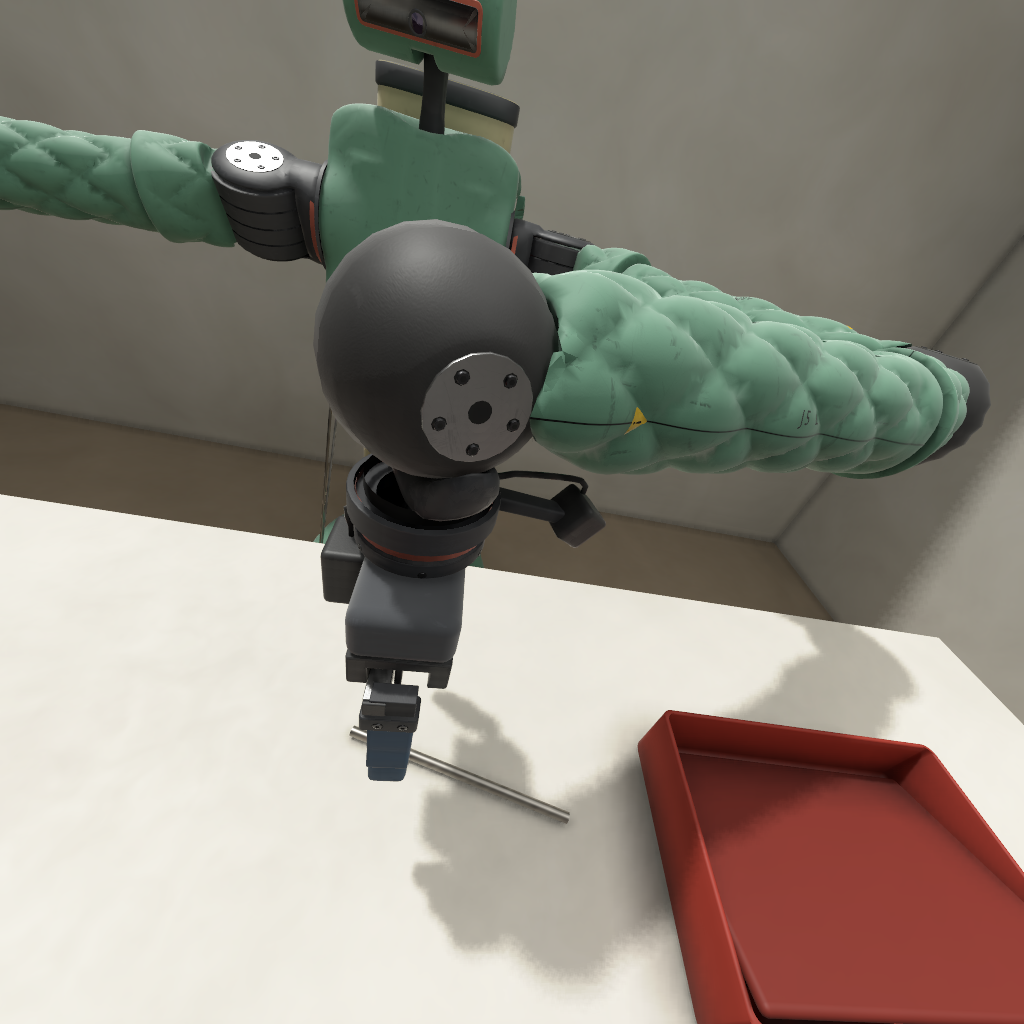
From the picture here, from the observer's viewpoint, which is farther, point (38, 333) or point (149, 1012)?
point (38, 333)

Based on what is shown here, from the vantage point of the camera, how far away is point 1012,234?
1.36 meters

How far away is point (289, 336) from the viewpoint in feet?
5.02

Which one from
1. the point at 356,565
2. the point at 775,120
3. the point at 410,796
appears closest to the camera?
the point at 356,565

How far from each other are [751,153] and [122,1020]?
1.90 meters

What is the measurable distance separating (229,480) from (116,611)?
1.47 m

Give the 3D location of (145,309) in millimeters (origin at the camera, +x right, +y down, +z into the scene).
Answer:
(-1291, -713, 1468)

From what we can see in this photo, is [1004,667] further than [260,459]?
No

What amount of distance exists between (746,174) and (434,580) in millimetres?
1680

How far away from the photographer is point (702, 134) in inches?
47.54

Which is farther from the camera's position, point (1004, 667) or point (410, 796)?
point (1004, 667)

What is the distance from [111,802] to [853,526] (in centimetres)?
227.4

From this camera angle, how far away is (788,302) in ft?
4.86

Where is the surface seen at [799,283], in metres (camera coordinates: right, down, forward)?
(0.996, -0.792, 1.444)

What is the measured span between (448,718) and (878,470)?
15.32 inches

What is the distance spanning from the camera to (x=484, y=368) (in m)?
0.12

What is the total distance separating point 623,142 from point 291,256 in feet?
3.57

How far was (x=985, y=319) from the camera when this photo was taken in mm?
1430

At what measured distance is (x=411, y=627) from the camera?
0.17 meters

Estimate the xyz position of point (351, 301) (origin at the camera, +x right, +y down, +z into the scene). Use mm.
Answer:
(-46, -61, 120)

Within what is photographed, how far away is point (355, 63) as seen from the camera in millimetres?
1113

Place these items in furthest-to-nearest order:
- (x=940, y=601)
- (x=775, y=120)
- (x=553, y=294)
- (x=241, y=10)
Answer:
(x=940, y=601)
(x=775, y=120)
(x=241, y=10)
(x=553, y=294)

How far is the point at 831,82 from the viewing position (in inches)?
45.12
